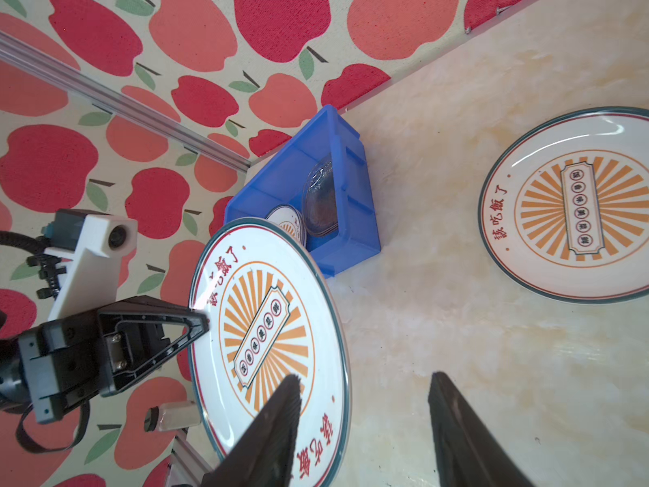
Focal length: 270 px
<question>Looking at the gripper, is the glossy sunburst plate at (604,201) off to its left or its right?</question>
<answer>I'd say right.</answer>
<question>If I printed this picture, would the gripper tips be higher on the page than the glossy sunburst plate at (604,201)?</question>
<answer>No.</answer>
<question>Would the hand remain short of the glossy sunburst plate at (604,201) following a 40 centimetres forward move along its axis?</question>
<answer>No.</answer>
